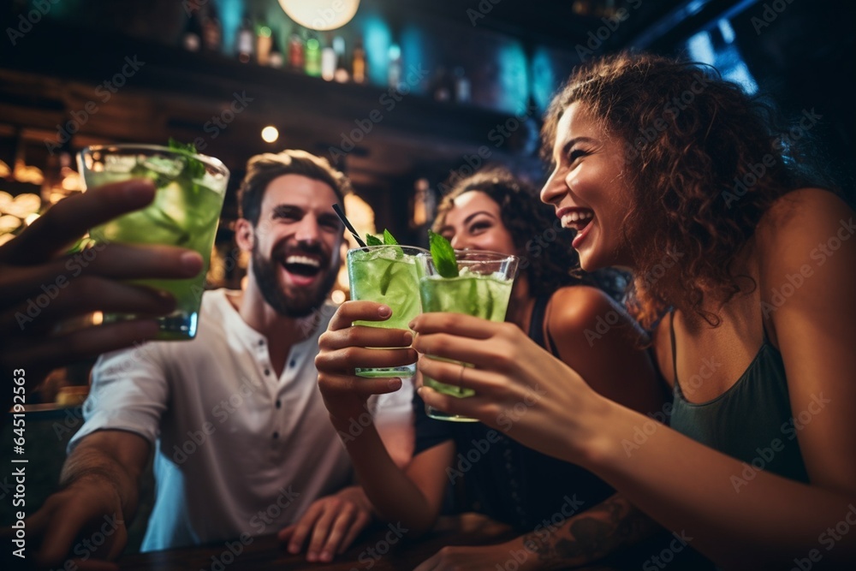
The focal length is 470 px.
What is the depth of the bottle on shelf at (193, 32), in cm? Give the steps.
Edges: (194, 12), (194, 52)
True span ≈ 33.1 cm
Span in pixels = 52 - 12 = 40 px
Distance from the camera = focal length * true span / span in pixels = 470 * 33.1 / 40 = 388.9 cm
